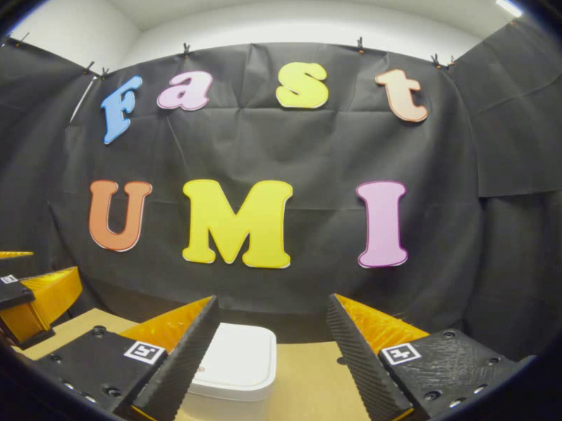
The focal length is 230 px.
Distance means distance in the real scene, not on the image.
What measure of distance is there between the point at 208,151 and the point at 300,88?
442 mm

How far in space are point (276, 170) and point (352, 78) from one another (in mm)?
544

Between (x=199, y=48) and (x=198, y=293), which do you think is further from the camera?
(x=199, y=48)

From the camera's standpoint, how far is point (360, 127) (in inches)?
27.63

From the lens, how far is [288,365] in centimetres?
55.6

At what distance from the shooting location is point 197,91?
2.401 feet

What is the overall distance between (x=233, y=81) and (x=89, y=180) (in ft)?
2.555

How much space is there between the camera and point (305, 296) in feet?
2.175

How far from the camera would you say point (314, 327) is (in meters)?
0.667

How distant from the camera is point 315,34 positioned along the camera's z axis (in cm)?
77.0

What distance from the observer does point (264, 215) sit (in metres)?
0.692

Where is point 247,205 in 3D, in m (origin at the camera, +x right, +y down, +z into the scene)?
(-0.103, -0.016, 0.696)

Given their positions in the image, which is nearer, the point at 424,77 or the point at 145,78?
the point at 424,77

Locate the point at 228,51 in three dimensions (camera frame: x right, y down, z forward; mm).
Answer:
(-239, -825, 757)

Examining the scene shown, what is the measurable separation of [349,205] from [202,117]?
0.629 m

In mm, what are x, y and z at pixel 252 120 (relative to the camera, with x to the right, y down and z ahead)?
(-103, -368, 742)

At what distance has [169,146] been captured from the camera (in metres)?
0.716

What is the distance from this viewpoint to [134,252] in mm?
660

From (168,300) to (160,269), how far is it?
0.126 m

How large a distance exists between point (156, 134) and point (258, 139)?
40.6 cm

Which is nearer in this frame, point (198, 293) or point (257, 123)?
point (198, 293)
